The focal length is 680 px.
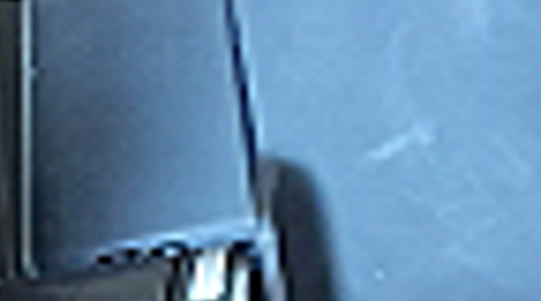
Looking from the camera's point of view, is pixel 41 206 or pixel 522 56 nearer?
pixel 522 56

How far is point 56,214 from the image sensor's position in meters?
0.487

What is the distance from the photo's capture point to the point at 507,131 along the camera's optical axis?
40.4cm

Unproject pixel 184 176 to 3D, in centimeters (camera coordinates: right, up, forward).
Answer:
(-6.0, -1.8, 46.8)

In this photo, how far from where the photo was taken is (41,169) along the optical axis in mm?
499

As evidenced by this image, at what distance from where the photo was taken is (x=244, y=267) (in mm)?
346

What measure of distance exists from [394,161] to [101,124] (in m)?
0.216

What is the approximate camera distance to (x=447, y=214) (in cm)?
39.8

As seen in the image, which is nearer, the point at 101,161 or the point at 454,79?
the point at 454,79

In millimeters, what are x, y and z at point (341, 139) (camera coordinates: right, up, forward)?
(41, 6, 418)

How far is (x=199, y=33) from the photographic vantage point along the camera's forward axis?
49.5cm

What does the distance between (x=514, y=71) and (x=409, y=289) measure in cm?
13.6

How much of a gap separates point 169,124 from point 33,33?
0.143m

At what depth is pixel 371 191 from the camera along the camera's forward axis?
0.407 meters

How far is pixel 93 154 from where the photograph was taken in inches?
19.36

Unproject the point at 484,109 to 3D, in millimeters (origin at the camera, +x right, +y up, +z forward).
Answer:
(119, 22, 409)

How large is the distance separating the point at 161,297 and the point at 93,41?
0.255 metres

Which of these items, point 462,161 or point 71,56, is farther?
point 71,56

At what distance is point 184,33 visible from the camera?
498 mm

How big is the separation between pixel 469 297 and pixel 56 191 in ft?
0.960

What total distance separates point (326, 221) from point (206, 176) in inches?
3.86
